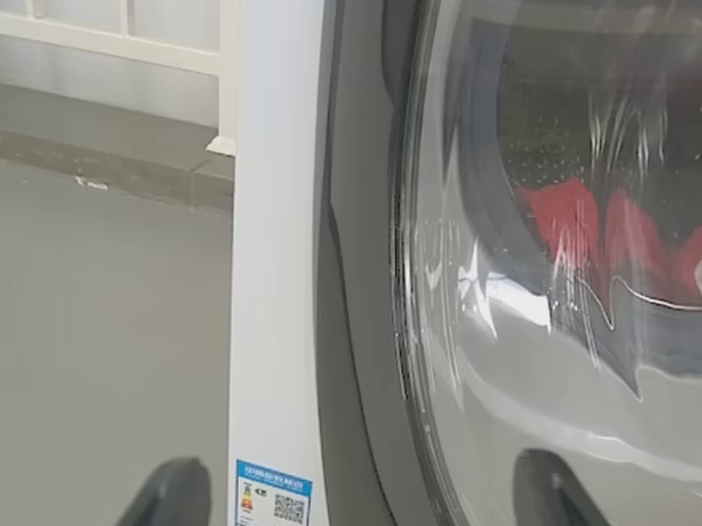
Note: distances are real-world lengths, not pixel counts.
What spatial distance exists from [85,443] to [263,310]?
1.300 feet

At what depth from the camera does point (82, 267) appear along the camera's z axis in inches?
47.97

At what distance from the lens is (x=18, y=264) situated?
1.21 m

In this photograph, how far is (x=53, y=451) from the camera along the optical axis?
0.85 m

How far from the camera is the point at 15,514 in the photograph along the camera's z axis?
0.77 metres

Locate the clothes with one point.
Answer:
(634, 242)

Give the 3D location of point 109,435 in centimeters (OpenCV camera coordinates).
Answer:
(-27.3, 19.6, 88.0)

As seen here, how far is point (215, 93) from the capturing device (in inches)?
59.11

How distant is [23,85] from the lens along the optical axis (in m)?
1.60

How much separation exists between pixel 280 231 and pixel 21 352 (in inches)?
24.05

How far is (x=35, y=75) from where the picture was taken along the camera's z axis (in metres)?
1.57

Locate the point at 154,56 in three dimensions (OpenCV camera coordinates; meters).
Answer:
(-0.339, -0.348, 1.402)

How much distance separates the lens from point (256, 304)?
1.909 ft
